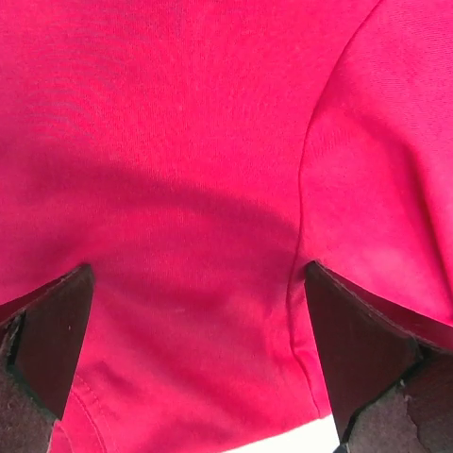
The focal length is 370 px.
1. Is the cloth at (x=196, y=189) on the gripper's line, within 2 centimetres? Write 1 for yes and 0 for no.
0
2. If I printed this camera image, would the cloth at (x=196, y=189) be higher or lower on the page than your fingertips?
higher
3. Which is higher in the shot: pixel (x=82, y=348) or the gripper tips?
the gripper tips
